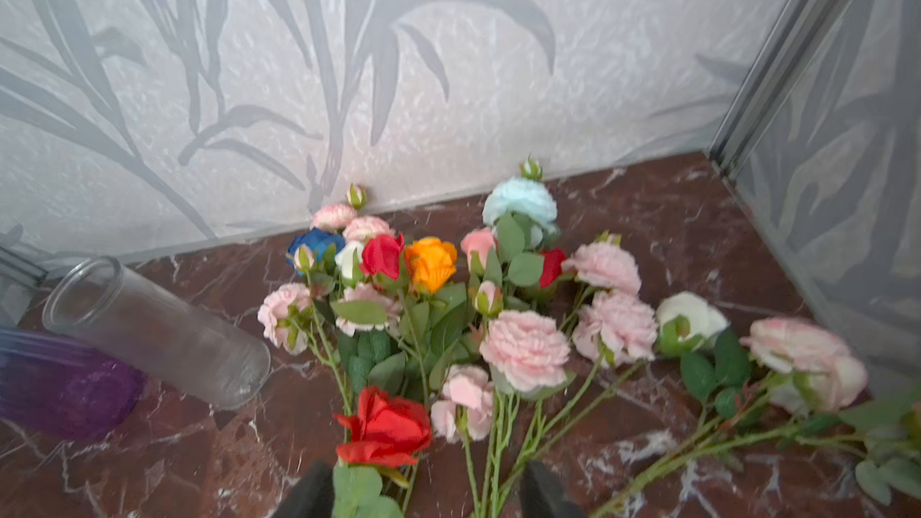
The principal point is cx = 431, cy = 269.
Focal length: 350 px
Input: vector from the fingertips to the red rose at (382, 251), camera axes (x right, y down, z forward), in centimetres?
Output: [-4.1, -7.6, 26.6]
